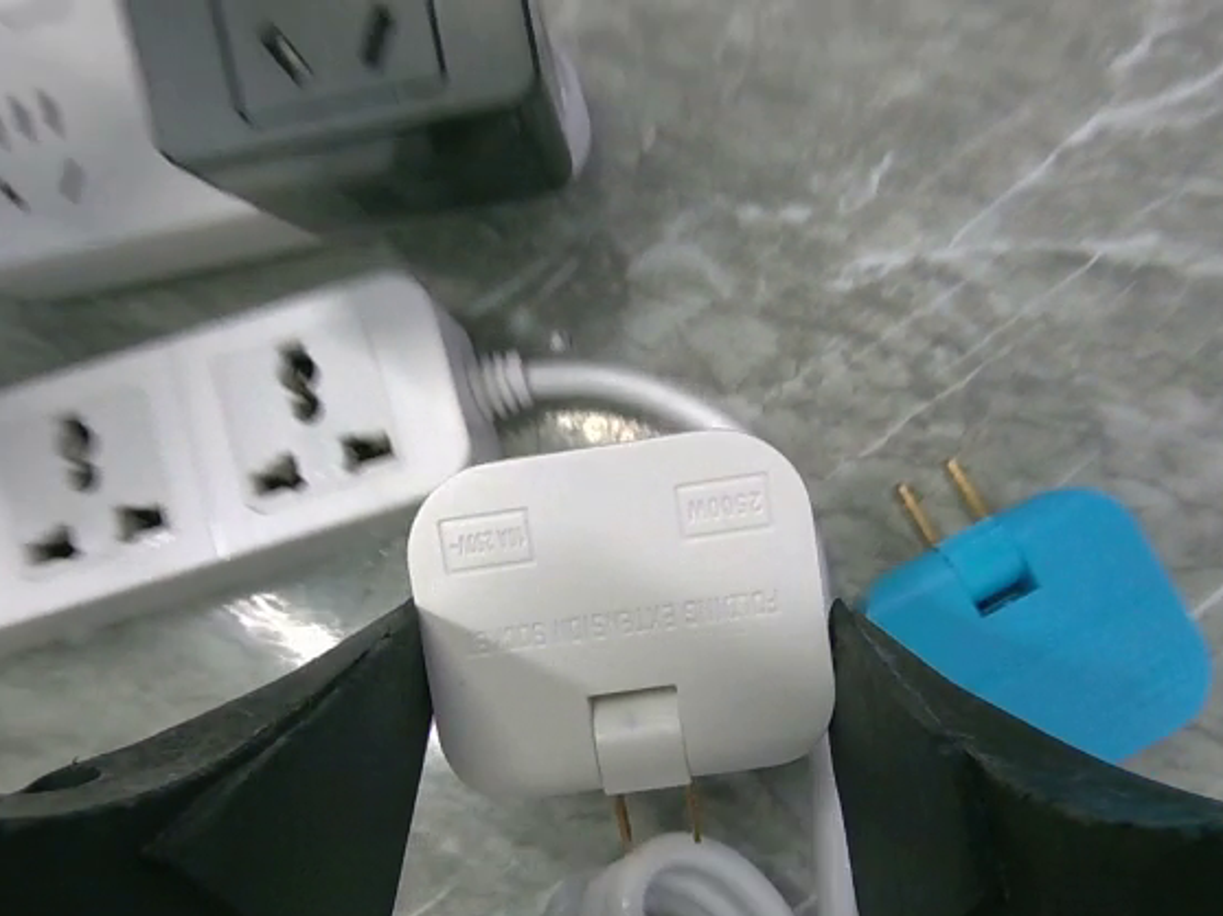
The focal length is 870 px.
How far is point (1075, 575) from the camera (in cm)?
18.3
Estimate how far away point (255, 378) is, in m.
0.179
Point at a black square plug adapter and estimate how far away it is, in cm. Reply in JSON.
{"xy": [327, 110], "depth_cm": 12.6}
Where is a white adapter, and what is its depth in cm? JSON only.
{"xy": [621, 601], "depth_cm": 13.5}
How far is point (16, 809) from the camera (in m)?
0.062
